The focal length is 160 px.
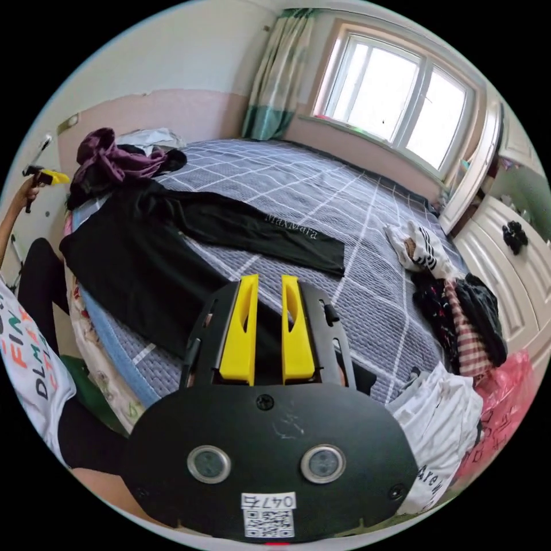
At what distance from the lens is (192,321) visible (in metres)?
0.243

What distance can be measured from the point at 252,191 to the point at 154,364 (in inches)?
24.28

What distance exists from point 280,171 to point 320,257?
679 mm

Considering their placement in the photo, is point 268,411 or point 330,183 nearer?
point 268,411

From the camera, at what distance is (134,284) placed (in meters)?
0.246

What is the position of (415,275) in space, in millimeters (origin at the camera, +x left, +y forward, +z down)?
(-506, 453, -12)

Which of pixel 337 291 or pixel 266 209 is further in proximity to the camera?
pixel 266 209

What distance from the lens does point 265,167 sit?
0.786 m

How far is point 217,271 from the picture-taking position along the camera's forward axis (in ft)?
1.031

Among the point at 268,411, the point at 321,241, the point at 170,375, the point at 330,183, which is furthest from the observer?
the point at 330,183

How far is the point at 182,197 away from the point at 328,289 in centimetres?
51.1

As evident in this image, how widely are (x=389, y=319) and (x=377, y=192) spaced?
1.215 m

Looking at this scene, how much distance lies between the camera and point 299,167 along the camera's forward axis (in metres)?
0.925

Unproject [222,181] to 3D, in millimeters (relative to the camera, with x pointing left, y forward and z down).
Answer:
(221, 582, -403)

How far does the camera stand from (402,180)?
1.232 metres

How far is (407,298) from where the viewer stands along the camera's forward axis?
1.261 ft

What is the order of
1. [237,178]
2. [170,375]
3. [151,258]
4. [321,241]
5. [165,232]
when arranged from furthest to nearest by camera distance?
1. [237,178]
2. [321,241]
3. [165,232]
4. [151,258]
5. [170,375]

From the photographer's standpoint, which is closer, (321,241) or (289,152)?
(321,241)

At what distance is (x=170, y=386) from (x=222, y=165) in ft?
3.050

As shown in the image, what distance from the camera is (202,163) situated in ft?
2.244

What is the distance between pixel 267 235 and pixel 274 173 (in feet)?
1.788

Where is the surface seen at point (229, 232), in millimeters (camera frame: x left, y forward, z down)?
(119, 397, -120)

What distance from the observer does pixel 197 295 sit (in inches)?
10.69
